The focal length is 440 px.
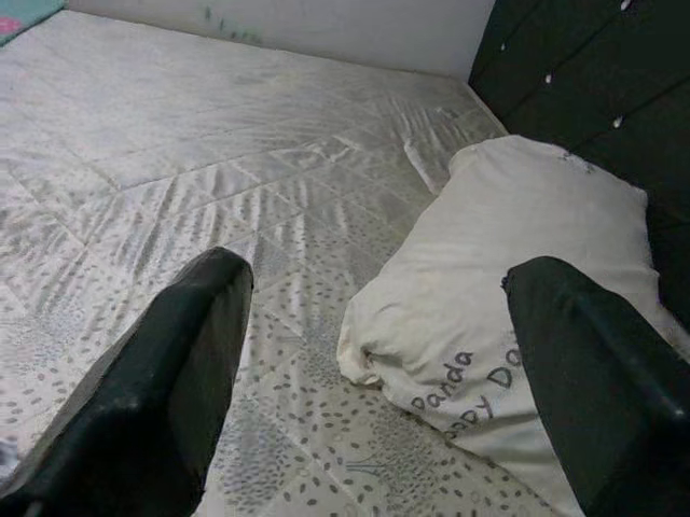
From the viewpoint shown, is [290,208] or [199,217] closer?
[199,217]

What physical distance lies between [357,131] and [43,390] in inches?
31.54

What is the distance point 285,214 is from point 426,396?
38.9cm

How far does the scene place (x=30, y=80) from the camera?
89.2cm

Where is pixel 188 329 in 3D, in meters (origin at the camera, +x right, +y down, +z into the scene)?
(-0.025, 0.012, 0.067)

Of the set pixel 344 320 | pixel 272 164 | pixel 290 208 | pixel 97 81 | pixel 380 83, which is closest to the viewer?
pixel 344 320

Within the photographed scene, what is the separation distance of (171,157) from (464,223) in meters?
0.530

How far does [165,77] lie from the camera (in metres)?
1.040

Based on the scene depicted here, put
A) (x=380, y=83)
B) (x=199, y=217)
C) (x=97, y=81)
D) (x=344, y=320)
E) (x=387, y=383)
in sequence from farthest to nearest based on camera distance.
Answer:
1. (x=380, y=83)
2. (x=97, y=81)
3. (x=199, y=217)
4. (x=344, y=320)
5. (x=387, y=383)

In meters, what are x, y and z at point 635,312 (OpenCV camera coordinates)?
(0.049, 0.010, 0.074)

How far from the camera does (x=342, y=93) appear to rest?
1188 millimetres

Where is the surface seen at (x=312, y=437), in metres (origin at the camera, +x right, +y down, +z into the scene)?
(-0.036, 0.185, 0.440)

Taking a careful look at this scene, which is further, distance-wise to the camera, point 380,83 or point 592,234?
point 380,83

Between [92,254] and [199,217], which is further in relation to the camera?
[199,217]

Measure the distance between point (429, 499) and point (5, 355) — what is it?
1.465 feet

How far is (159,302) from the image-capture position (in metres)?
0.074

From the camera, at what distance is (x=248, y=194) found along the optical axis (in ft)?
2.429

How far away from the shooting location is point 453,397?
0.433 m

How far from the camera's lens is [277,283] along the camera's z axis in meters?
0.596

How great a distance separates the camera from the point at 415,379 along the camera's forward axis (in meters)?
0.452

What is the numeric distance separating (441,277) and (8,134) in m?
0.758

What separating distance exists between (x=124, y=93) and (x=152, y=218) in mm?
455

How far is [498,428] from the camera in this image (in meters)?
0.427
